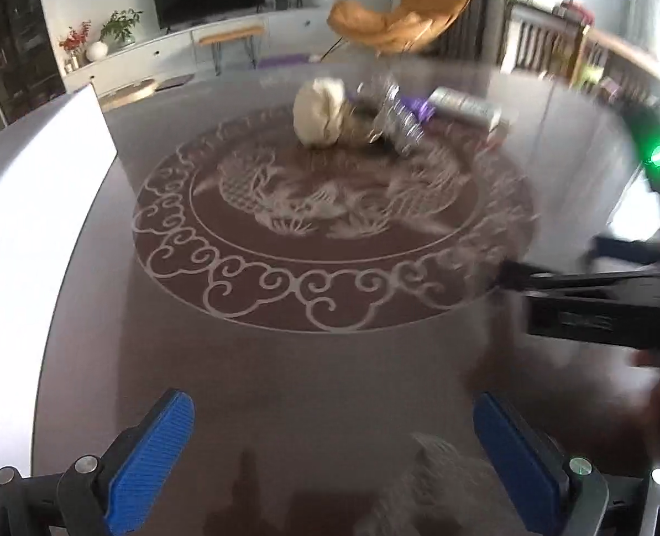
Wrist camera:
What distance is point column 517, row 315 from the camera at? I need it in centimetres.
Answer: 18.3 cm.
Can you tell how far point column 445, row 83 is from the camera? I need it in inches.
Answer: 18.2 in.
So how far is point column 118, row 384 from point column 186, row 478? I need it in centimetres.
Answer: 7.0 cm.
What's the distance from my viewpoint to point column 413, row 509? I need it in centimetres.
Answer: 11.7 cm.
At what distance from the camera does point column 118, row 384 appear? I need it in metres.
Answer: 0.158 m.
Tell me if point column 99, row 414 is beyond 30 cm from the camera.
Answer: No.
